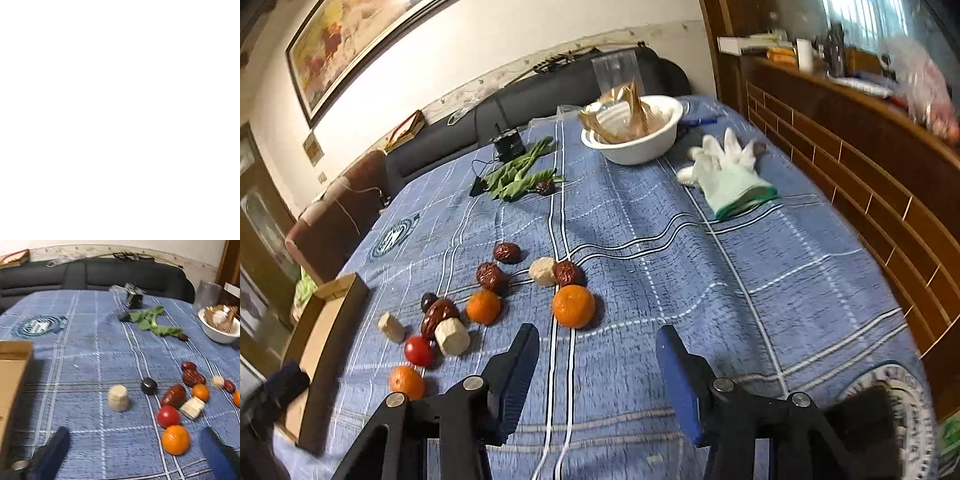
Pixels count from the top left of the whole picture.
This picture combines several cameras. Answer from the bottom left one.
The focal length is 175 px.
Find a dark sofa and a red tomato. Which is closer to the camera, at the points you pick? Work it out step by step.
Dark sofa: pixel (91, 277), depth ≈ 112.5 cm
Red tomato: pixel (168, 416), depth ≈ 21.5 cm
Depths: 21.5 < 112.5
Closer: red tomato
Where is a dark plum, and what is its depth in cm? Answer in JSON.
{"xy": [149, 386], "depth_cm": 26.2}
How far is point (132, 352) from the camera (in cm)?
34.2
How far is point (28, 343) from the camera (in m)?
0.26
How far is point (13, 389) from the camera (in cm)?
22.1
